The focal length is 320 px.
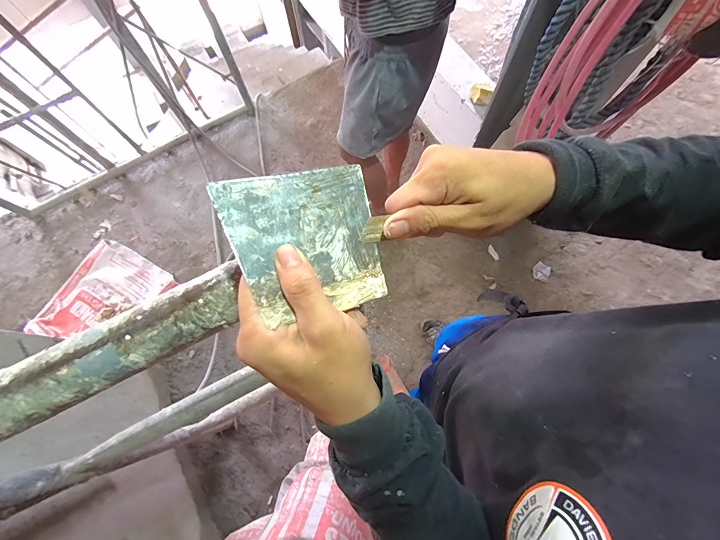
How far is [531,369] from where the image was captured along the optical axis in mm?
311

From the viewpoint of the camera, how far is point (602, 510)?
18.3cm

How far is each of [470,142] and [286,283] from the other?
4.749 feet

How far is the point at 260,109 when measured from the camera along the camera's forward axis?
5.833ft

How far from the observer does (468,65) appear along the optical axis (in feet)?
4.415

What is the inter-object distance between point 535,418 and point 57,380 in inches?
14.43

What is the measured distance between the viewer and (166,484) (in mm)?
1051

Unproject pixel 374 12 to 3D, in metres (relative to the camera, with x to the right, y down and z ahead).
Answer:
(0.030, -0.537, 0.670)

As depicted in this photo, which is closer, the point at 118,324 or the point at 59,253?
the point at 118,324

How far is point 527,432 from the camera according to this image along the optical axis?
0.277m

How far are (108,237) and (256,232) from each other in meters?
1.742

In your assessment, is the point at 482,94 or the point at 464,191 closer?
the point at 464,191

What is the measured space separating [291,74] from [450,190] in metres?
2.204

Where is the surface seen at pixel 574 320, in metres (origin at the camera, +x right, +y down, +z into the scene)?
(0.224, 0.053, 0.336)

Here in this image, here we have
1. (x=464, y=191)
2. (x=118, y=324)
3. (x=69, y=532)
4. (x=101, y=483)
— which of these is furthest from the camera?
(x=101, y=483)

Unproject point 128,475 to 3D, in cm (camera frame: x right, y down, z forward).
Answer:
(-67.1, 59.5, 93.2)

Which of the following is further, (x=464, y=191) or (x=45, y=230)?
(x=45, y=230)

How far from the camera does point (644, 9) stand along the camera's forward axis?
1.943ft

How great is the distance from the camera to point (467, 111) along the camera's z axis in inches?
51.58

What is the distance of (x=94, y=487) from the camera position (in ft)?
2.658

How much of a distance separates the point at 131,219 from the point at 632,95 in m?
1.949

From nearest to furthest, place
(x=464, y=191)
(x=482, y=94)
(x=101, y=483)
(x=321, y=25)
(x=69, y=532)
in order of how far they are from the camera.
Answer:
(x=464, y=191) → (x=69, y=532) → (x=101, y=483) → (x=482, y=94) → (x=321, y=25)

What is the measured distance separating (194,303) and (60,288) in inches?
68.39
